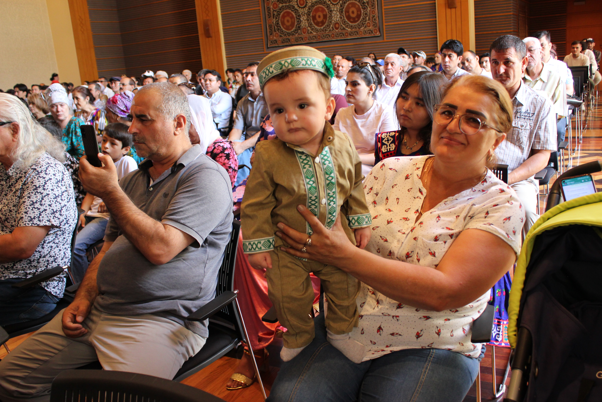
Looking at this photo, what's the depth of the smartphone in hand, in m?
1.55 metres from the camera.

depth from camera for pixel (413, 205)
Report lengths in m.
Roughly 1.40 metres from the viewpoint.

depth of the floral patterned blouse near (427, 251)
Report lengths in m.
The camera is 1.30 metres from the floral patterned blouse near (427, 251).

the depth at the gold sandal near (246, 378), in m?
It's roughly 2.00 metres from the lens.

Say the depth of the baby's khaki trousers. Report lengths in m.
Looks like 1.31 metres.

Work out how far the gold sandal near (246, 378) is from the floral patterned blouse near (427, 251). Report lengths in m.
Straight line: 1.00 metres.

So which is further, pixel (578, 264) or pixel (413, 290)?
Pixel (413, 290) is the farther one.

